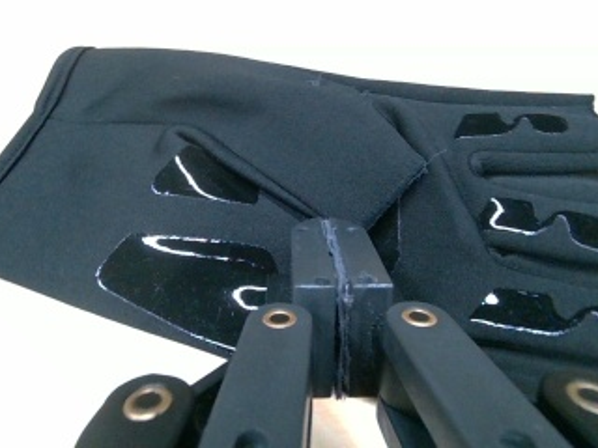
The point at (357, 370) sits eight centimetres from the camera.
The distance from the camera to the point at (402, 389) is seven centimetres.
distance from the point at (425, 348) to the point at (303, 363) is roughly two centimetres
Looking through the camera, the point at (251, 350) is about six centimetres away.
